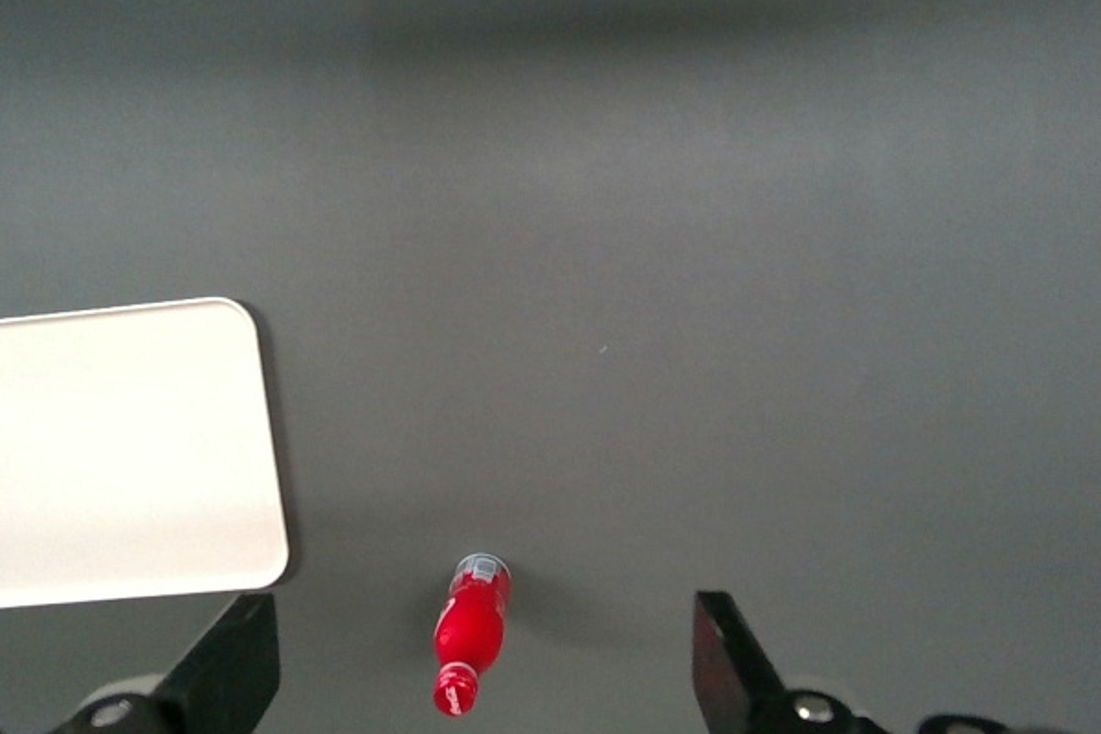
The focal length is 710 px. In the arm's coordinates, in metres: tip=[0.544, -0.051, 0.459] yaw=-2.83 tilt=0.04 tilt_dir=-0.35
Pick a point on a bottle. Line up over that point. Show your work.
Bottle: at (472, 630)
Going straight down, the gripper lands at: (531, 366)
Offset right in the picture ~ -0.045 m
Offset up in the picture ~ -0.181 m
Picture right, in the arm's axes = (cos(yaw), sin(yaw)) = (cos(-2.83), sin(-2.83)) = (-0.952, -0.307)
Picture up, in the arm's axes = (-sin(yaw), cos(yaw)) = (0.307, -0.952)
Move = offset right * picture right + offset up * picture up = -0.045 * (-0.952, -0.307) + (-0.181) * (0.307, -0.952) = (-0.013, 0.186) m
Goal = tip + move = (0.544, -0.051) + (-0.013, 0.186) = (0.531, 0.135) m
Distance to move = sqrt((-0.013)**2 + 0.186**2) = 0.186 m
Lined up before moving (within 0.02 m)? 0.186 >= 0.02, so no
